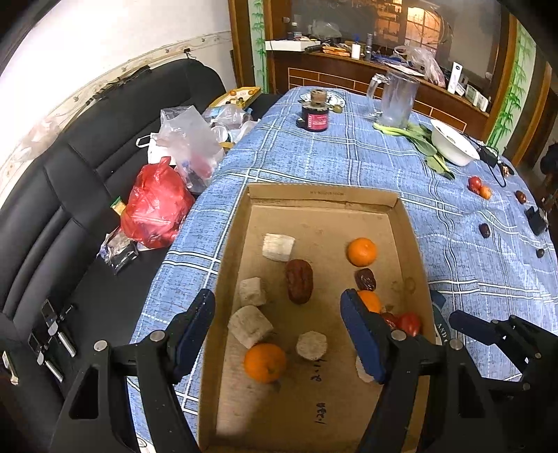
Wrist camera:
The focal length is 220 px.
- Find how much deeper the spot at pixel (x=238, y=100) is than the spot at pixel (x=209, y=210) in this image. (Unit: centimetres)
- Approx. 65.8 cm
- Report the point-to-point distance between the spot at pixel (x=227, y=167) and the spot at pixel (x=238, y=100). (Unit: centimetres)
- Approx. 83.7 cm
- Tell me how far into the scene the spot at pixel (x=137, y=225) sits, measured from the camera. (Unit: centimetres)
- Approx. 51.5 cm
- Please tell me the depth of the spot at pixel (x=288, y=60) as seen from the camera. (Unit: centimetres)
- Approx. 86.8 cm
